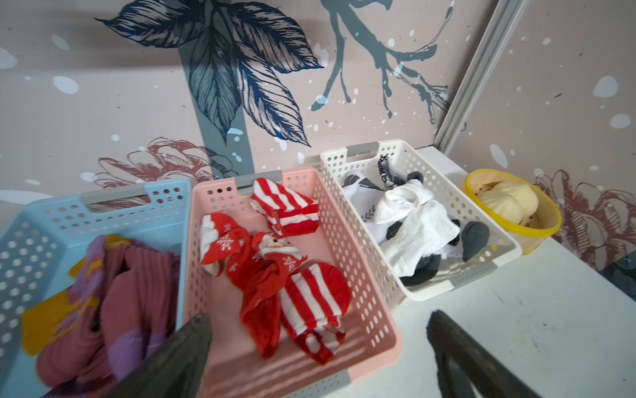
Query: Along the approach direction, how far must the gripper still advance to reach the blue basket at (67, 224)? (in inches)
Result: approx. 8.5 in
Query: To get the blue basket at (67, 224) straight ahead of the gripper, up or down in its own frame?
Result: down
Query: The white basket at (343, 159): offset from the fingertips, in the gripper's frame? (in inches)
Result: 2.2 in right, 2.5 in down and 15.4 in forward
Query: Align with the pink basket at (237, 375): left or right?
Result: left
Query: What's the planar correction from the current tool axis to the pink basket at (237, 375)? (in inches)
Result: 3.6 in left and 8.1 in down
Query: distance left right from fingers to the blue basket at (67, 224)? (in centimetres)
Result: 37.3 cm left
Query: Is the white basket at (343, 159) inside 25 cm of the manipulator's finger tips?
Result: no
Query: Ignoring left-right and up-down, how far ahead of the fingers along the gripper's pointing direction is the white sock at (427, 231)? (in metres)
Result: approx. 0.193 m
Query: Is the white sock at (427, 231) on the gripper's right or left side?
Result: right
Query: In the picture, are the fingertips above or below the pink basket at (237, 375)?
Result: above
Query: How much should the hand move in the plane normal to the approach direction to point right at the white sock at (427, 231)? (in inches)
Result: 6.1 in right and 3.7 in down
